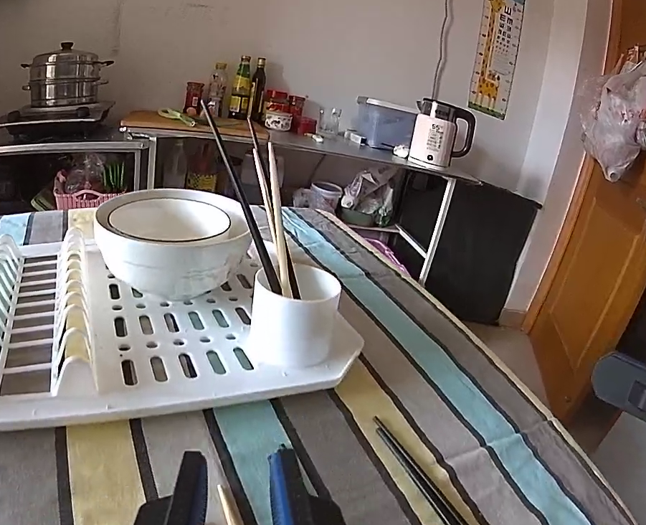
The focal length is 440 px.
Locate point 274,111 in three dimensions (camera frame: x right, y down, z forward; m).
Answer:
(-0.158, -0.564, 1.569)

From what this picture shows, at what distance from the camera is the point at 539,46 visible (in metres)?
1.838

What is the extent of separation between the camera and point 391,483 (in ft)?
0.878

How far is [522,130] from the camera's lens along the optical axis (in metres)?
2.016

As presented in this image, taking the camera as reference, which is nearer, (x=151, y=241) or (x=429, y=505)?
(x=429, y=505)

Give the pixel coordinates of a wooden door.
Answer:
(629,183)

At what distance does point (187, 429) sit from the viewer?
26.6 cm

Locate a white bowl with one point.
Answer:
[169,244]

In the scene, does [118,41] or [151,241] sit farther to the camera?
[118,41]

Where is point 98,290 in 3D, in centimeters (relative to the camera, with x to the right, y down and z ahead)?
(-21.6, 2.1, 38.9)

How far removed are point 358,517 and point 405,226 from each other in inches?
66.08

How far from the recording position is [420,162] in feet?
4.839

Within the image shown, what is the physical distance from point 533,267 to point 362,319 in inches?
76.95

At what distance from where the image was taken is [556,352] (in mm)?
1788

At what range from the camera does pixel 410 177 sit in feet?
6.012

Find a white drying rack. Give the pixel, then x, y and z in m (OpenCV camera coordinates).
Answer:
(112,386), at (-0.146, 0.084, 0.274)

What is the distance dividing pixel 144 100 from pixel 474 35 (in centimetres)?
144.2

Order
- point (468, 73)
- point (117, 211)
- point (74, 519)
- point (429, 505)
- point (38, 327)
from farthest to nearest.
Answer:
point (468, 73), point (117, 211), point (38, 327), point (429, 505), point (74, 519)

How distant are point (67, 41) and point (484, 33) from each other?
173.2 cm

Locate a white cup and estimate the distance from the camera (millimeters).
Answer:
(297, 323), 322 millimeters

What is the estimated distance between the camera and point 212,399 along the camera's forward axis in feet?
0.914
